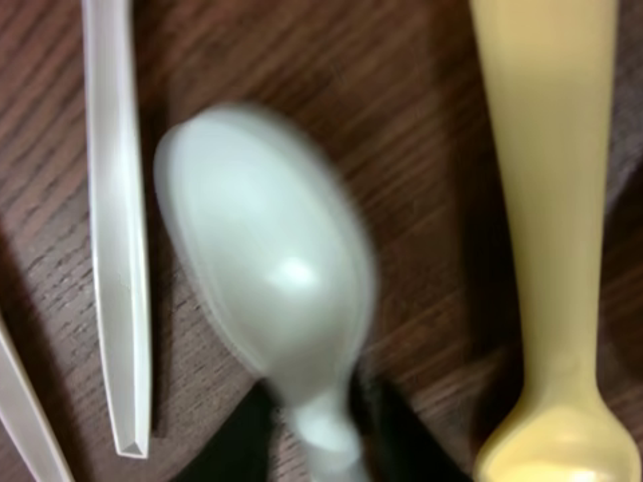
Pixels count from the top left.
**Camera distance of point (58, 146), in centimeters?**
8.6 centimeters from the camera.

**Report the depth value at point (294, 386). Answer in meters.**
About 0.095 meters from the camera.

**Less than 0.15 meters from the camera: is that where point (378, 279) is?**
Yes

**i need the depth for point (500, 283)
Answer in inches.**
I'd say 3.4 inches.

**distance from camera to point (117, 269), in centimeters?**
Close to 9.2 centimeters.

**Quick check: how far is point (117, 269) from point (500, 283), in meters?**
Around 0.079 meters, point to point.

